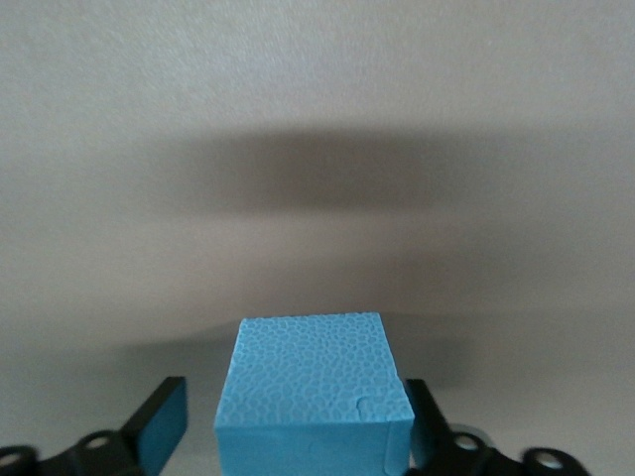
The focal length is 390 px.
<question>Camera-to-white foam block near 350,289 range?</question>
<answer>I don't see a white foam block.</answer>
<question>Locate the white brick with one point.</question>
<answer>I don't see any white brick in this image.</answer>
